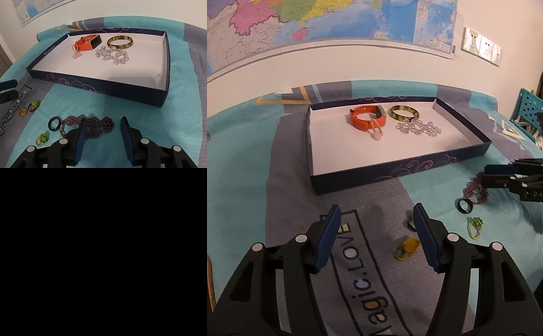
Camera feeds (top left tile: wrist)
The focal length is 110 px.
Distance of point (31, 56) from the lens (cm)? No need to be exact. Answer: 38 cm
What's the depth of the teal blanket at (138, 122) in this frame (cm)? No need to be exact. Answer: 12 cm
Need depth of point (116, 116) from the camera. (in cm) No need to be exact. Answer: 13 cm
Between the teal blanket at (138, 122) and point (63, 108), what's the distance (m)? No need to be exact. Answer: 0.11 m
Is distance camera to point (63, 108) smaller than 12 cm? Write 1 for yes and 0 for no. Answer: 0
